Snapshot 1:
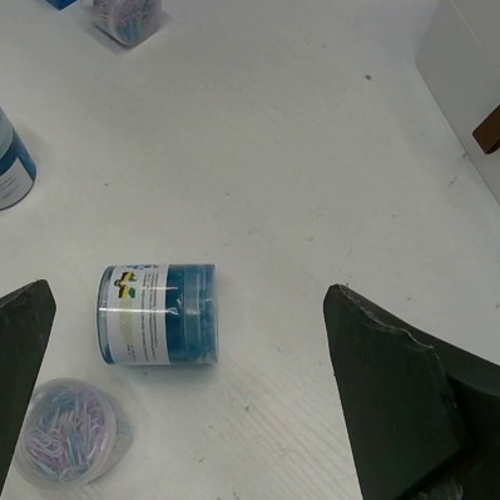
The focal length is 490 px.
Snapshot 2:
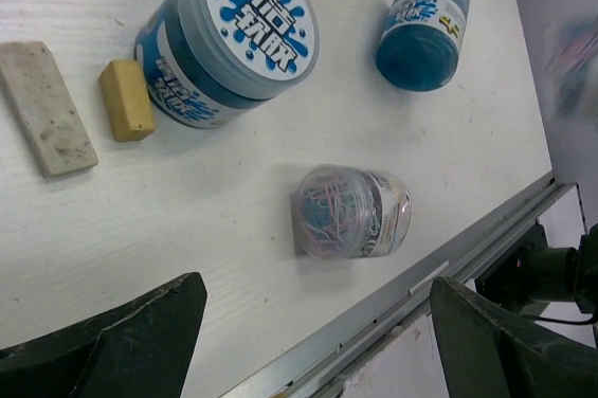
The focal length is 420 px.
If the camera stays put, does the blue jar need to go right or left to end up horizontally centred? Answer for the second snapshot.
left
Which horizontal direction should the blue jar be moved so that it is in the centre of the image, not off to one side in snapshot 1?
right
